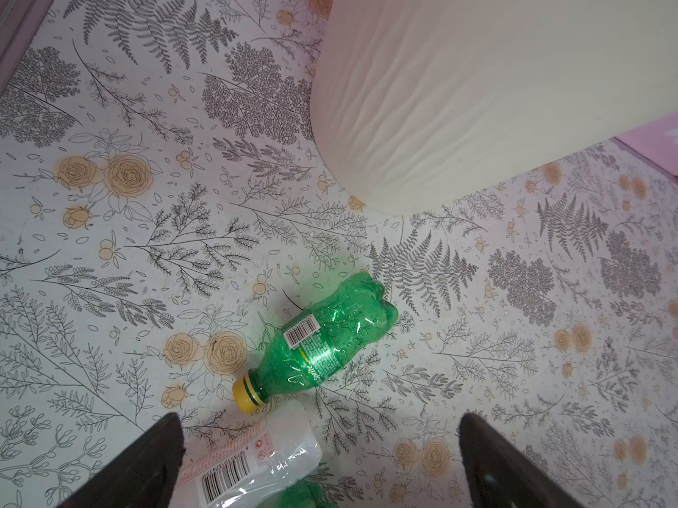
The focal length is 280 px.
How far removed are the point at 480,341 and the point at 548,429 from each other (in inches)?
5.98

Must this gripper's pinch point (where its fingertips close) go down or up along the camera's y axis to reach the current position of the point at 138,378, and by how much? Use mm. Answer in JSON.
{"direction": "down", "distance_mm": 49}

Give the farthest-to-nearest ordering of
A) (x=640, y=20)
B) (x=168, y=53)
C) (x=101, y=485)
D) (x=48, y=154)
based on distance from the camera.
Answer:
(x=168, y=53), (x=48, y=154), (x=640, y=20), (x=101, y=485)

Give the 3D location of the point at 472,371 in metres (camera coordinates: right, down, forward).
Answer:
(0.167, 0.139, 0.362)

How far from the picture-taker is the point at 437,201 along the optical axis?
30.6cm

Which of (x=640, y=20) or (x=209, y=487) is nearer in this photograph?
(x=640, y=20)

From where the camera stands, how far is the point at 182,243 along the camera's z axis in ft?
0.89

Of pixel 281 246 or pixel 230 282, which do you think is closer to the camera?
pixel 230 282

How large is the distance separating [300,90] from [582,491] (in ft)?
2.01

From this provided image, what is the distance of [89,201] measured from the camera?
0.818 ft

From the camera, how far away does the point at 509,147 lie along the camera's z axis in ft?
0.64

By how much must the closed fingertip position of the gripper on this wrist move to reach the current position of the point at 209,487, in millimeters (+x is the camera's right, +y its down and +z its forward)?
(-92, 110, 111)

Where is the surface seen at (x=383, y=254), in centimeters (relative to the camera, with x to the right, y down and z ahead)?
(5.2, 0.2, 34.4)

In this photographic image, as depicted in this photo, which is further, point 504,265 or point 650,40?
point 504,265

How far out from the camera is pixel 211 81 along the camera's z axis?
306 mm

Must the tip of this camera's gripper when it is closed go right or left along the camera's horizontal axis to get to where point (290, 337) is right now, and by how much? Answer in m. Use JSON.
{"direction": "left", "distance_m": 0.037}

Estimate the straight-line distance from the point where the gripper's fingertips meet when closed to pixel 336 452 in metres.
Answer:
0.24

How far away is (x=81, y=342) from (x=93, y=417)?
2.36 inches

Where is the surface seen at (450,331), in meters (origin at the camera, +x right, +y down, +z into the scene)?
(0.138, 0.091, 0.360)

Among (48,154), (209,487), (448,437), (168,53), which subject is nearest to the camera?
(209,487)

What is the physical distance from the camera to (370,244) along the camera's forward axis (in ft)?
1.12

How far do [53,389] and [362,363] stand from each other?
27.9 centimetres

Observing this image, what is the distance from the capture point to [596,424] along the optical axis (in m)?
0.42

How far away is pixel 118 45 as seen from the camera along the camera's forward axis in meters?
0.28

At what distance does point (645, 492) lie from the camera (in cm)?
43.4

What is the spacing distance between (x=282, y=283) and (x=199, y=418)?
14.0cm

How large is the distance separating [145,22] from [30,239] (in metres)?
0.23
